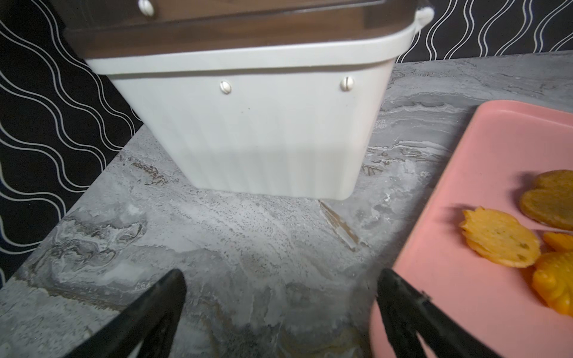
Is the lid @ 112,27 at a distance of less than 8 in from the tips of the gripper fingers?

Yes

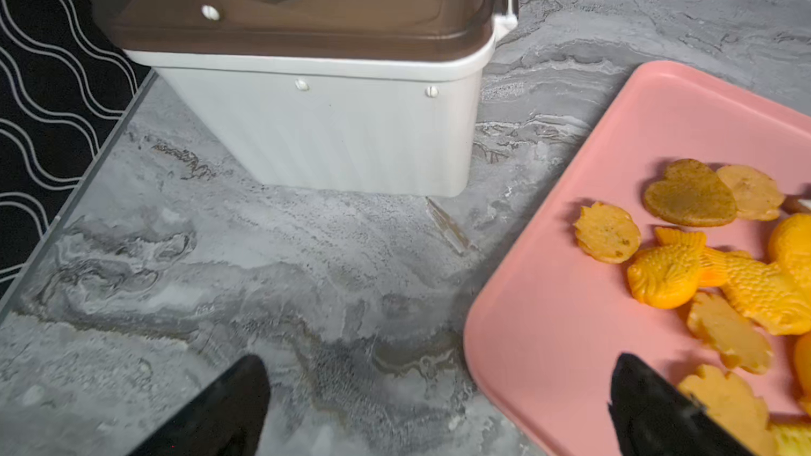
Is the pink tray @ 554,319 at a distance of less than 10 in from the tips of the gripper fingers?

Yes

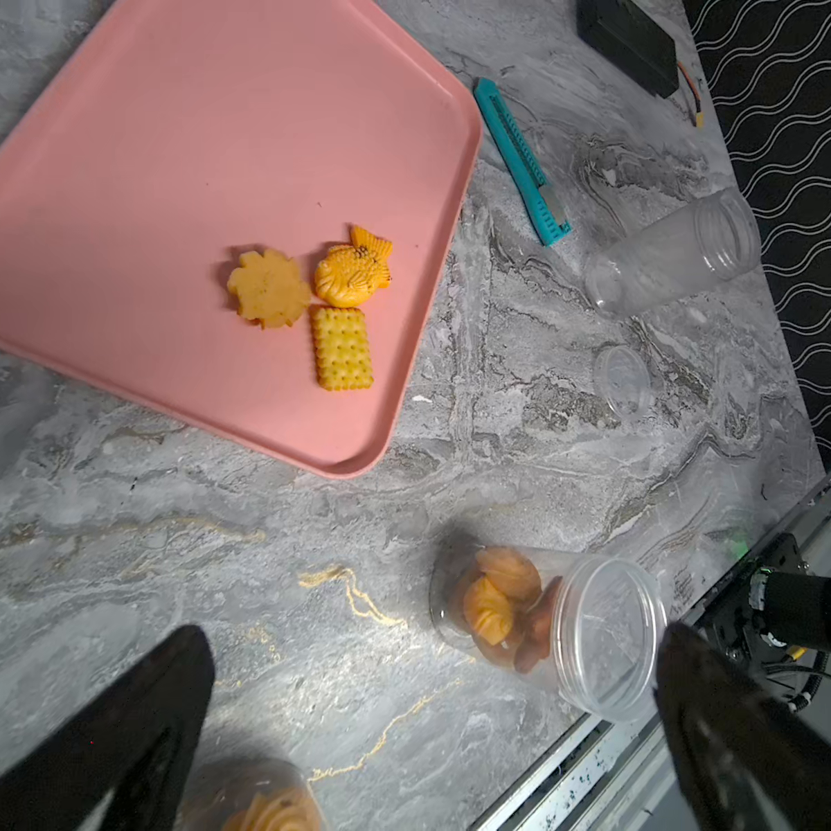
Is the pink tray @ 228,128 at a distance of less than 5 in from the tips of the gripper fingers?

No

